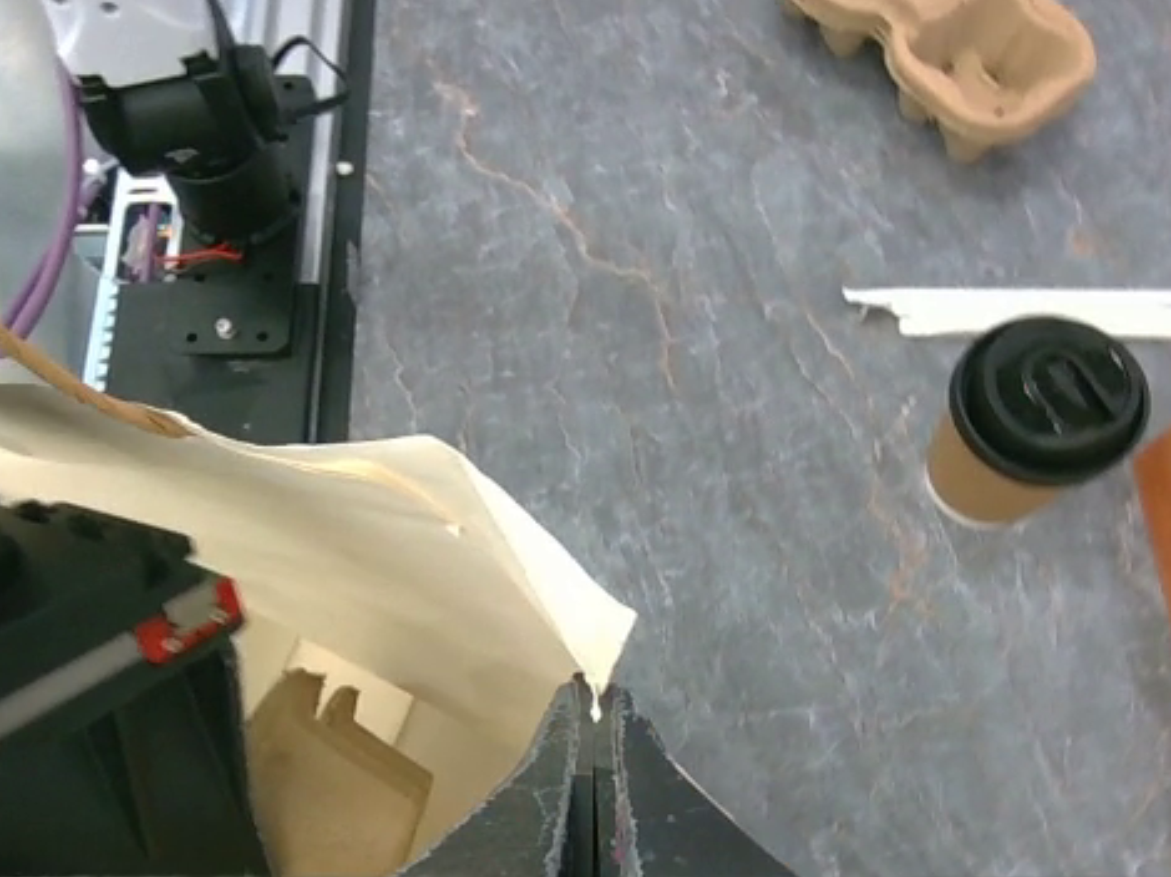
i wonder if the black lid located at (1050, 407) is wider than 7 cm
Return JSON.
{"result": true}
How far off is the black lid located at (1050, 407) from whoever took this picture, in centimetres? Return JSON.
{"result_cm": 43.9}
